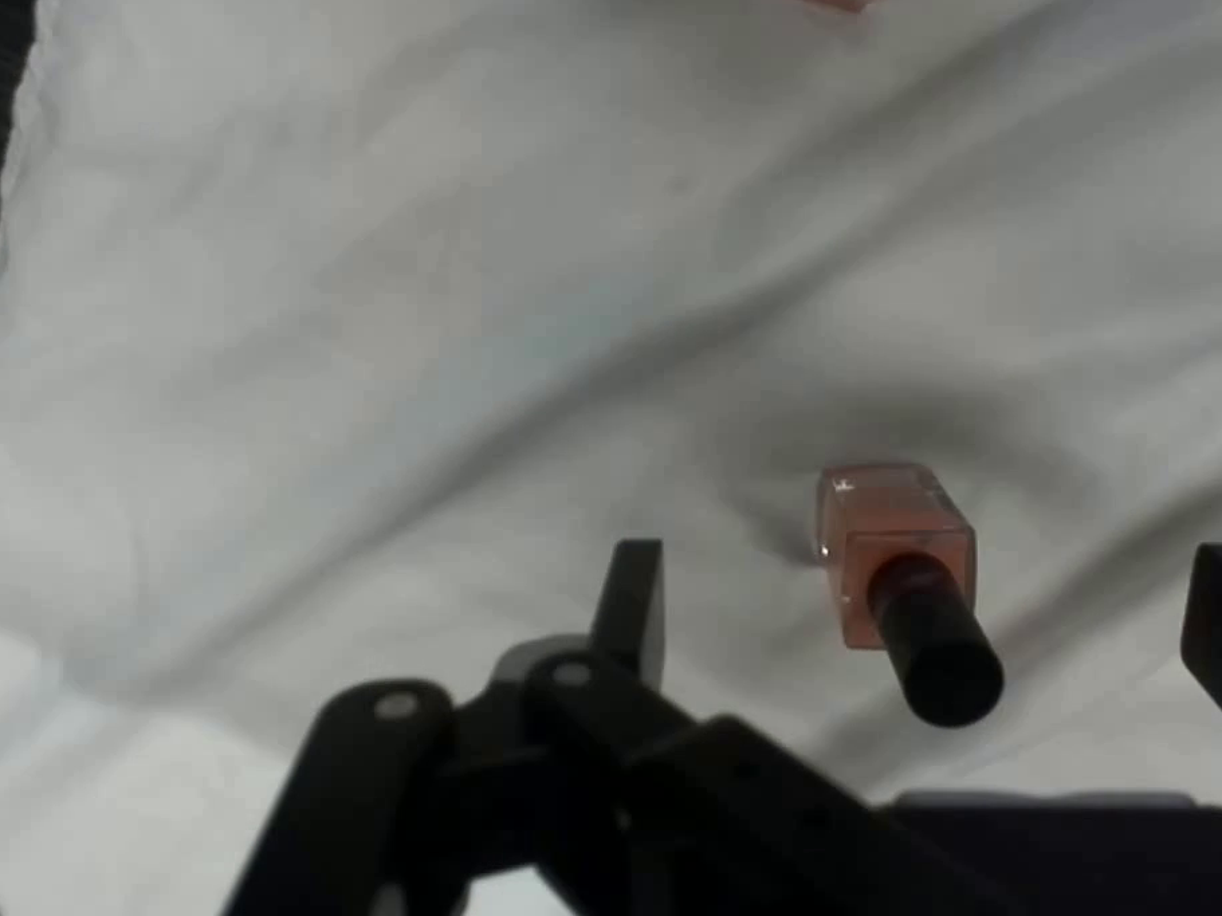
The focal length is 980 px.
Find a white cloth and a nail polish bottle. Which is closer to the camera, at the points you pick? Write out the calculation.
White cloth: pixel (521, 243), depth ≈ 21.5 cm
Nail polish bottle: pixel (896, 538), depth ≈ 19.3 cm
Compare the depths: 19.3 < 21.5
Answer: nail polish bottle
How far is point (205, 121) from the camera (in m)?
0.206
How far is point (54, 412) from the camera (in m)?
0.222
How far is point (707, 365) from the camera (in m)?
0.223
